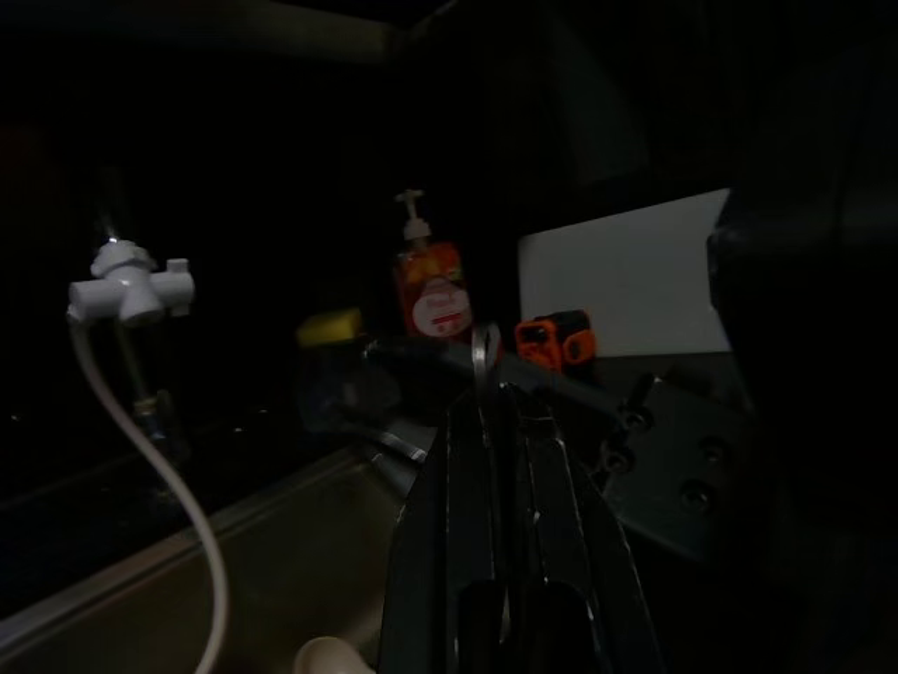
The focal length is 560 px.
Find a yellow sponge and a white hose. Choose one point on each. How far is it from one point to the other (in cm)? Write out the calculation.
Yellow sponge: pixel (331, 326), depth ≈ 70.6 cm
White hose: pixel (205, 532), depth ≈ 53.5 cm
Offset across the image ≈ 22.2 cm
Depth offset = 70.6 − 53.5 = 17.1 cm
Total distance = √(offset across the image² + depth offset²) = √(22.2² + 17.1²) = 28.0 cm
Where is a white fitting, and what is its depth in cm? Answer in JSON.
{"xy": [131, 287], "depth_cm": 42.1}
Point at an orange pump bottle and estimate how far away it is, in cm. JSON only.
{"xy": [430, 287], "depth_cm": 71.7}
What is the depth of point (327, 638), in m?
0.587
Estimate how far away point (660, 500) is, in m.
0.101
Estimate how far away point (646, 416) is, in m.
0.111
